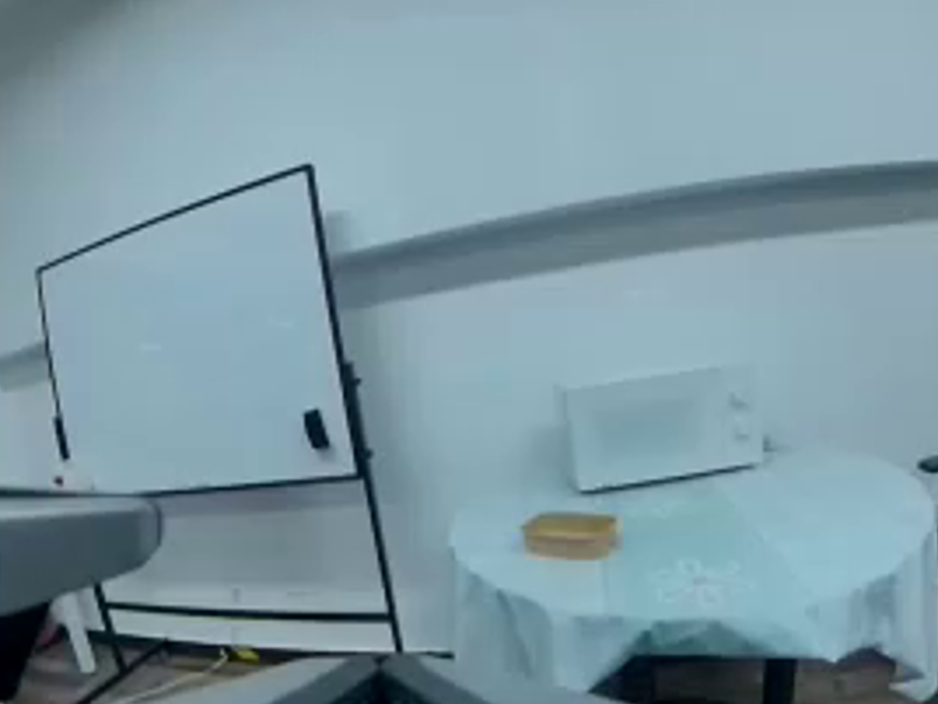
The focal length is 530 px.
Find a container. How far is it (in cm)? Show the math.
Position in the image: (572, 537)
Edge pixels: (523, 535), (617, 535)
Apparent size = 617 − 523 = 94 px
Physical size ≈ 16.6 cm
Distance from the camera = focal length × physical size / apparent size = 530 × 16.6 / 94 = 93.6 cm
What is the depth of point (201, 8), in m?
1.607
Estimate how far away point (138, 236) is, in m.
1.587
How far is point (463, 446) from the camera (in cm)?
167.7
